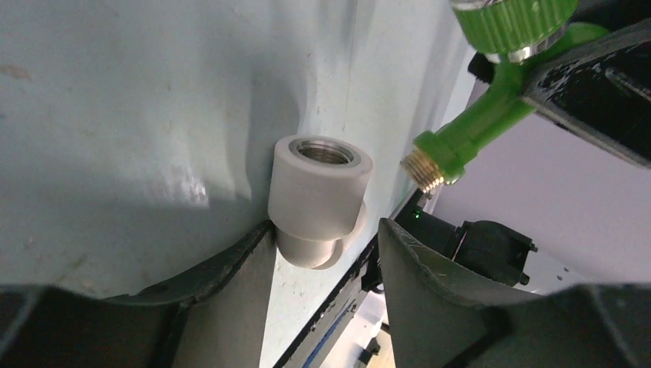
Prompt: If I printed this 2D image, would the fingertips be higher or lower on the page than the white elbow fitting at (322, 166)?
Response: lower

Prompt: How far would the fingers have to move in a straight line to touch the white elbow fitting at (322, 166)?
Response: 4.2 cm

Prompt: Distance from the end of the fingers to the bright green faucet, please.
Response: 10.4 cm

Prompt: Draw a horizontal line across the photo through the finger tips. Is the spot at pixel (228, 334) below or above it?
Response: below

